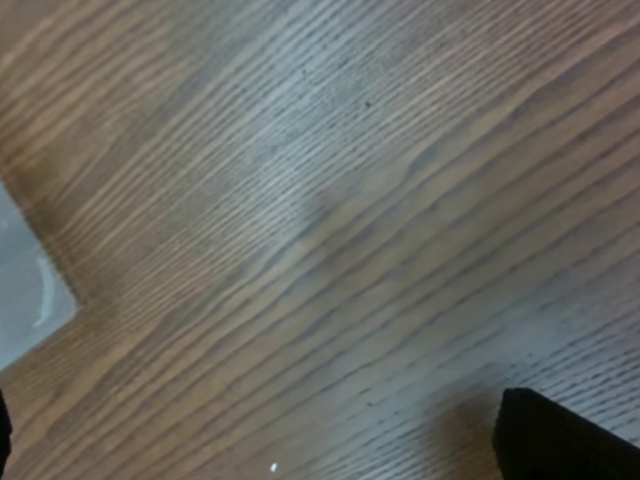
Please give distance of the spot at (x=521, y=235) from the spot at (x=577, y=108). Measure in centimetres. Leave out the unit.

5.5

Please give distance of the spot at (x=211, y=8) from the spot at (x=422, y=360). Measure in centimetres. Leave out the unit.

19.0

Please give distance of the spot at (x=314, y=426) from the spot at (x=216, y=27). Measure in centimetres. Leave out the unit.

20.0

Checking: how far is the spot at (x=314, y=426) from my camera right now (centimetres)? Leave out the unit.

26.2

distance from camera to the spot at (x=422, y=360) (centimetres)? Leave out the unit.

24.8

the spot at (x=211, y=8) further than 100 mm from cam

yes

